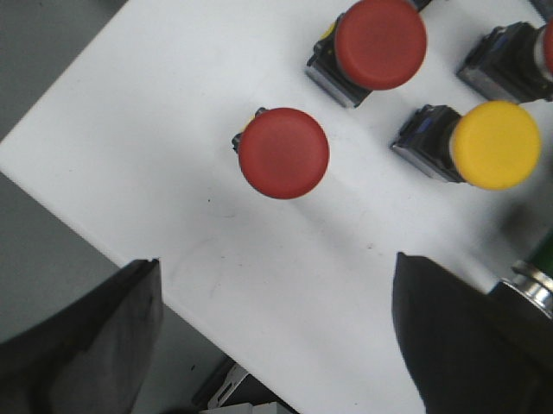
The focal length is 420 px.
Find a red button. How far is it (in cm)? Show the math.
Pixel: (282, 150)
Edge pixels: (238, 153), (328, 153)
Apparent size = 328 - 238 = 90 px
True size: about 3.7 cm
Distance = focal length * true size / apparent size = 420 * 3.7 / 90 = 17.3 cm
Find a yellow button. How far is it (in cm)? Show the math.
Pixel: (496, 144)
Edge pixels: (495, 101), (495, 189)
Apparent size = 189 - 101 = 88 px
True size: about 3.7 cm
Distance = focal length * true size / apparent size = 420 * 3.7 / 88 = 17.7 cm
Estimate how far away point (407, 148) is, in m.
0.228
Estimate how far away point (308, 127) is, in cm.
17.4
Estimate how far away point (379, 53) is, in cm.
17.3
